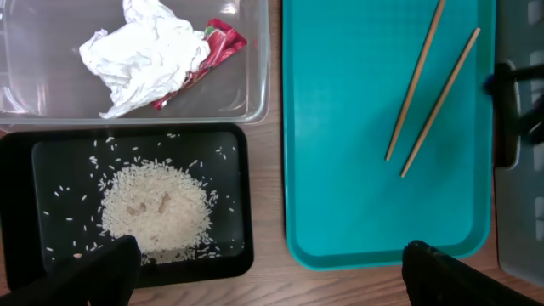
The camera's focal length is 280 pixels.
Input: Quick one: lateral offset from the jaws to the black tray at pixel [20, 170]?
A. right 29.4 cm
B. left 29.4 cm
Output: B. left 29.4 cm
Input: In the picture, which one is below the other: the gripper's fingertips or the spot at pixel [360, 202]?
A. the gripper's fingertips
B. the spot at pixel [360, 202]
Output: A. the gripper's fingertips
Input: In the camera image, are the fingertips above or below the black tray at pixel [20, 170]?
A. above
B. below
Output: B. below
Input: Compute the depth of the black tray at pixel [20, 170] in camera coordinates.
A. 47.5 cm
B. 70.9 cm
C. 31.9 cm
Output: C. 31.9 cm
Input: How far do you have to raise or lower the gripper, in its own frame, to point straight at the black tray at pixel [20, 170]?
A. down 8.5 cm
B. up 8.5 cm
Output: A. down 8.5 cm
